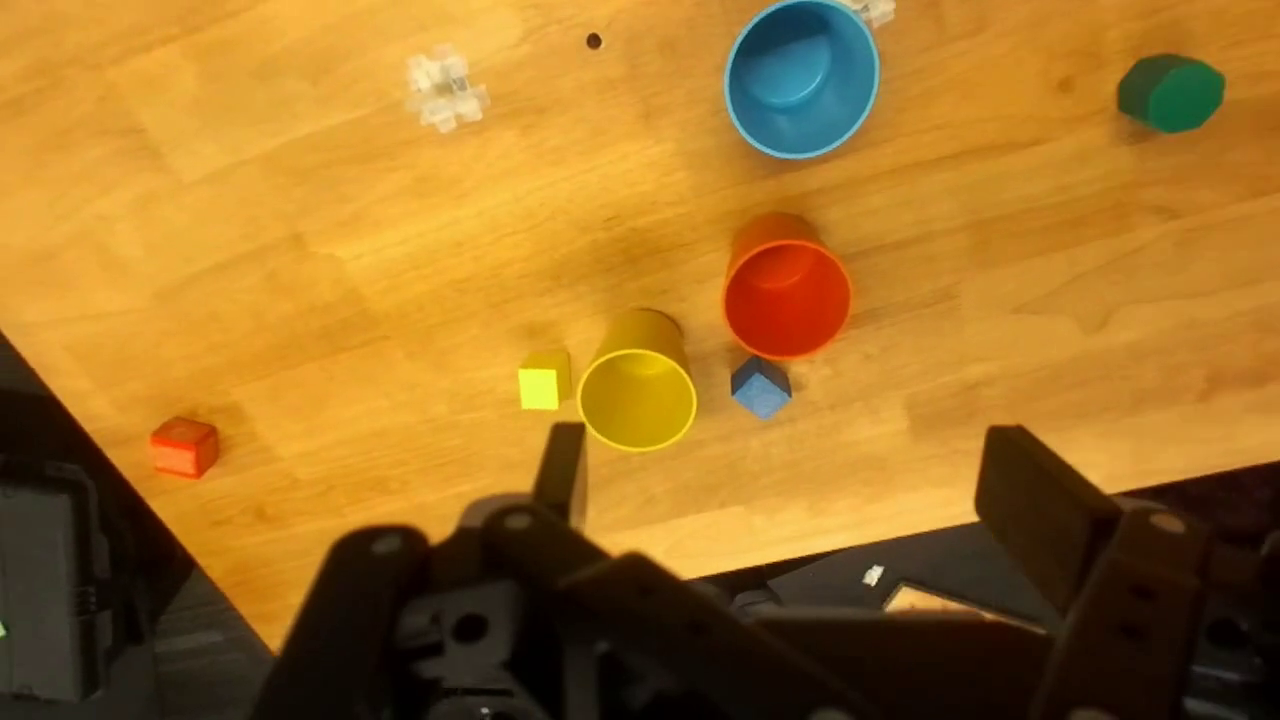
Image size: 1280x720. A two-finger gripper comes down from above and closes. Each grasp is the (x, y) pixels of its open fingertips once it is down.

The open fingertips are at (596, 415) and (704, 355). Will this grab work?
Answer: Yes

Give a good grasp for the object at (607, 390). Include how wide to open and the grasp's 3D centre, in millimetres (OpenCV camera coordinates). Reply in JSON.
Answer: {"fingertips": [[574, 367], [706, 383]], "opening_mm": 90, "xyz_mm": [-2, 8, 498]}

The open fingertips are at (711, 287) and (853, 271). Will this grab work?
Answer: Yes

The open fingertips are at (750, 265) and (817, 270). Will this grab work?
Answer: No

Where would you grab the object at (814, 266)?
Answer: [[713, 303], [855, 265]]

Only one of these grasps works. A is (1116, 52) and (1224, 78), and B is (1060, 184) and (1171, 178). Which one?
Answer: A

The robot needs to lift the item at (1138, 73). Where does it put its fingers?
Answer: [[1128, 140], [1188, 37]]

